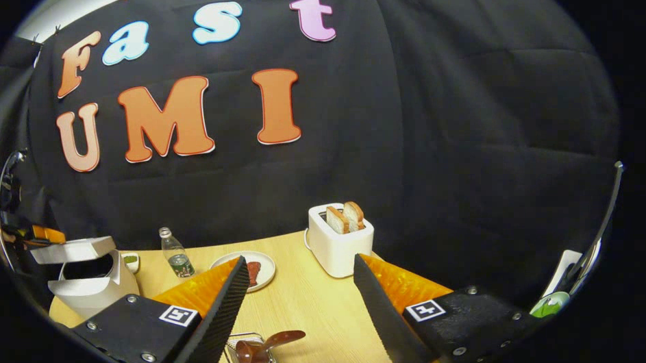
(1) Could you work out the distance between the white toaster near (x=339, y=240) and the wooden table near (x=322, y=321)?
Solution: ~226 mm.
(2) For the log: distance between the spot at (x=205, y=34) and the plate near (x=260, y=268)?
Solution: ~920 mm.
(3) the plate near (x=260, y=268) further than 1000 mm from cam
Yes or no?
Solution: No.
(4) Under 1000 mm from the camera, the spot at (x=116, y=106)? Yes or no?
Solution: Yes.
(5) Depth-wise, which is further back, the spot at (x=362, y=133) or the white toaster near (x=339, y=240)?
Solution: The spot at (x=362, y=133).
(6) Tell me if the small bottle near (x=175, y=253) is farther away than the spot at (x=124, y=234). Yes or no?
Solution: No.
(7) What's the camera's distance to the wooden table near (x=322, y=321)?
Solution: ~395 mm.
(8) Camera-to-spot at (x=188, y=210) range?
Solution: ~718 mm.
